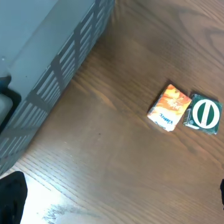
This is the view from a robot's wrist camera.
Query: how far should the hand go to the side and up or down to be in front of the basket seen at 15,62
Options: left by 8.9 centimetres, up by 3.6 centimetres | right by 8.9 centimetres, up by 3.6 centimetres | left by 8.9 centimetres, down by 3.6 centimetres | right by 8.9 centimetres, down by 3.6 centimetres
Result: left by 8.9 centimetres, up by 3.6 centimetres
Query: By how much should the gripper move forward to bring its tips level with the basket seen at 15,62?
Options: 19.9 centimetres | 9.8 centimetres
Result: 9.8 centimetres
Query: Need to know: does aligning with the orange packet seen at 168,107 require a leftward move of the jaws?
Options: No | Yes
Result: No
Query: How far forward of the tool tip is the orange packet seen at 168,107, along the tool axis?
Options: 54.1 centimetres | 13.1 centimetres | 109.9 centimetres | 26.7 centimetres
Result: 26.7 centimetres
